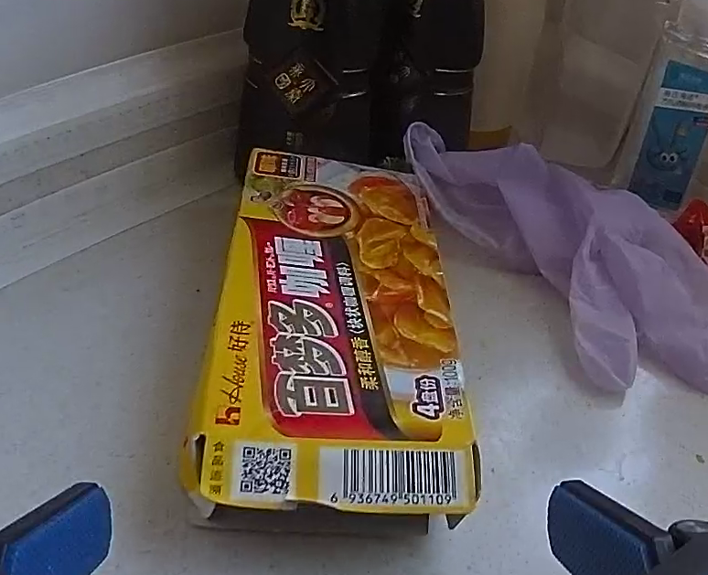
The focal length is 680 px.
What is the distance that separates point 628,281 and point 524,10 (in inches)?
5.85

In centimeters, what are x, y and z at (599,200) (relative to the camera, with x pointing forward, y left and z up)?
(28.7, -10.9, 3.9)

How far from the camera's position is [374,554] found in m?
0.176

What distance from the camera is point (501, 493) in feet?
0.647

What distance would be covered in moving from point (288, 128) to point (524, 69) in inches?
5.33

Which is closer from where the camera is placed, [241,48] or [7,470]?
[7,470]

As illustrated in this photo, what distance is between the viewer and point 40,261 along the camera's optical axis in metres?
0.257

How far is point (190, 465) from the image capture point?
0.173 m

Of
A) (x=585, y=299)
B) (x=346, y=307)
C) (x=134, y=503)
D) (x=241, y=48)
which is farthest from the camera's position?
(x=241, y=48)

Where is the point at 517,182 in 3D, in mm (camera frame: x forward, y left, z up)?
(303, -75, 48)

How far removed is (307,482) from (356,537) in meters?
0.026

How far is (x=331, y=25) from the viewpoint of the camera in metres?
0.266

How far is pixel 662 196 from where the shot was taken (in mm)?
341

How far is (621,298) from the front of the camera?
266mm

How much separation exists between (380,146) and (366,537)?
0.636 feet

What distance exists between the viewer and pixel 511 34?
320 millimetres

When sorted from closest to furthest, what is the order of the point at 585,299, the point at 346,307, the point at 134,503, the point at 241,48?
the point at 134,503 → the point at 346,307 → the point at 585,299 → the point at 241,48

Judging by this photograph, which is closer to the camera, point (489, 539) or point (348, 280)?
point (489, 539)

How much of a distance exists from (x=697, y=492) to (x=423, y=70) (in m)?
0.213

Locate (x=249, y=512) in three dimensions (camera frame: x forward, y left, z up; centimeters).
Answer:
(17.9, 2.9, -6.2)

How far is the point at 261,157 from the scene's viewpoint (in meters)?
0.280

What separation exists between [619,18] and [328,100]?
6.97 inches

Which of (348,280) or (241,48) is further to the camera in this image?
(241,48)
